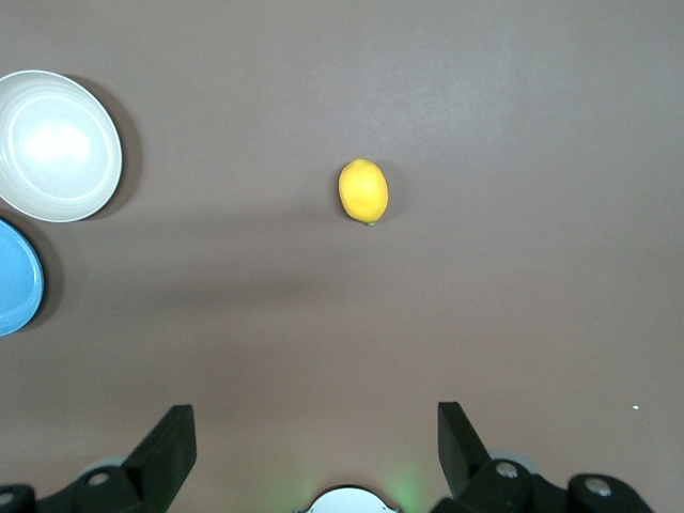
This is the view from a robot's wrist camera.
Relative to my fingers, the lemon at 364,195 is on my right.
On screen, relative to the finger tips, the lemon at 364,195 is higher.
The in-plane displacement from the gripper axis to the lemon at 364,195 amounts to 4.1 centimetres right and 9.7 centimetres up.
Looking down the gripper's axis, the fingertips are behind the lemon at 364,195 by 38.4 centimetres.
